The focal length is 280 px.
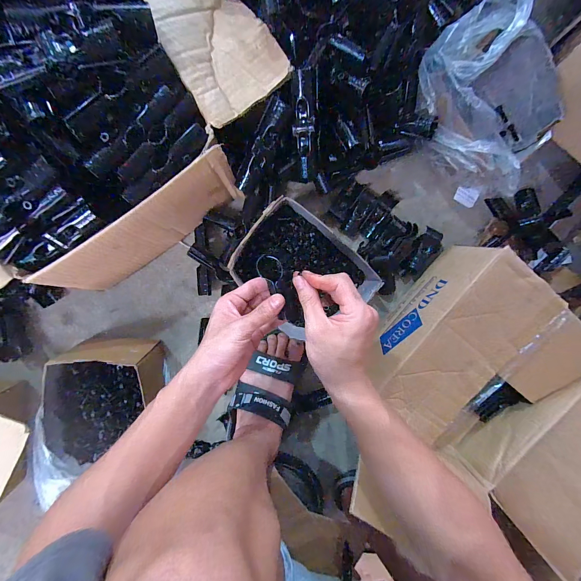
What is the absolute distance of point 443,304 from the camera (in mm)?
420

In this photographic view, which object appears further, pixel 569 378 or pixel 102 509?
pixel 569 378

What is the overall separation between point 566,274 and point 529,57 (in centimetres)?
39.0

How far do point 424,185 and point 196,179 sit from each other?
40.2 cm

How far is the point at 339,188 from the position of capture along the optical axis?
0.50 m

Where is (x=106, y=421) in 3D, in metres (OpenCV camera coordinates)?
(-0.311, 0.221, 0.480)

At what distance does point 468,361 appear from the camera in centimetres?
43.9

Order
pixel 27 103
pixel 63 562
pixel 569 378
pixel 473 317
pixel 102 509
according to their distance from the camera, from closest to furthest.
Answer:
pixel 63 562
pixel 102 509
pixel 27 103
pixel 473 317
pixel 569 378

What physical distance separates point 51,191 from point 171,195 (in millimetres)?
128

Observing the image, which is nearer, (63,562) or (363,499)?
(63,562)

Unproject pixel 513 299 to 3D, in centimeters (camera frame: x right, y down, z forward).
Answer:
(32.5, 1.3, 41.4)

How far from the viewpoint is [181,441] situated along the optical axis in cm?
30.0

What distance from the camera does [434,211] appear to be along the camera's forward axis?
1.759 ft

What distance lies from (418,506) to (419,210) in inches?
17.86

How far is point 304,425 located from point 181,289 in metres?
0.36

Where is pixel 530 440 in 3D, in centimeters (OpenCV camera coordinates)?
(40.1, 25.1, 47.6)

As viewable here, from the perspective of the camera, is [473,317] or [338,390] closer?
[338,390]

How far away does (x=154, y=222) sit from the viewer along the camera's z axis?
1.338 feet

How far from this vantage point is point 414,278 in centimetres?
53.0

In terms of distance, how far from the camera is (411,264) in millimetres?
523

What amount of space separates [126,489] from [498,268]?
514 millimetres

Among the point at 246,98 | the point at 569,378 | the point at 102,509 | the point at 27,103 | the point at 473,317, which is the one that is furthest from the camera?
the point at 569,378

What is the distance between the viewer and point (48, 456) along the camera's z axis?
0.45m
